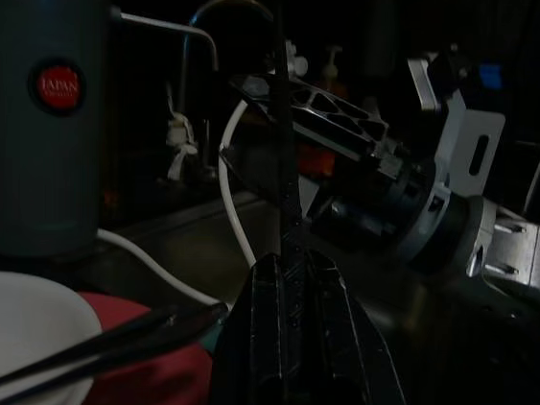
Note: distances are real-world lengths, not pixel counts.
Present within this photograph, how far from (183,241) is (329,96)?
0.396 meters

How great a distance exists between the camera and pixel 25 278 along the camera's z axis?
0.777ft

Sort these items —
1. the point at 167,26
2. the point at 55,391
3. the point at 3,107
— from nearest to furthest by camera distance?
the point at 55,391 < the point at 3,107 < the point at 167,26

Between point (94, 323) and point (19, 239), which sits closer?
point (94, 323)

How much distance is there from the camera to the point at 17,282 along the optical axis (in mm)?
235

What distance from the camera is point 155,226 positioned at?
0.506 m

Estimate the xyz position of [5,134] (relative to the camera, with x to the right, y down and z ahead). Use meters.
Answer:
(-0.219, -0.056, 0.317)

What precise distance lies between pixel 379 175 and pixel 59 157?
0.291 metres

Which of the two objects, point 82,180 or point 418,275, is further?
point 82,180

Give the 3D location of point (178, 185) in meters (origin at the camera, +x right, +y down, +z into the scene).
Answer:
(-0.141, -0.026, 0.605)

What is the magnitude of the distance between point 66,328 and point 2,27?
0.785 feet

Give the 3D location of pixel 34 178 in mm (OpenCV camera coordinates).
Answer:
(-207, -22, 337)

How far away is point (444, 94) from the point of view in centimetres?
19.7

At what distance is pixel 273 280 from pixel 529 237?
0.556 feet

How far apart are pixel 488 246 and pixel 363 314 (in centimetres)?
14.4

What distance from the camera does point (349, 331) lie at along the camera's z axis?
0.073m

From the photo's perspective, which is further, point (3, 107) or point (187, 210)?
point (187, 210)

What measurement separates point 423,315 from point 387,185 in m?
0.545

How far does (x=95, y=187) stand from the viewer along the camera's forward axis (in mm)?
393

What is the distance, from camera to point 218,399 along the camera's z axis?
64 mm

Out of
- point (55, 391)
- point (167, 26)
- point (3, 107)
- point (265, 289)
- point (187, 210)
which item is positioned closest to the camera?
point (265, 289)

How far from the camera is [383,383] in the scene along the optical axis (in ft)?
0.214

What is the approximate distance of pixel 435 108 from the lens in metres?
0.199
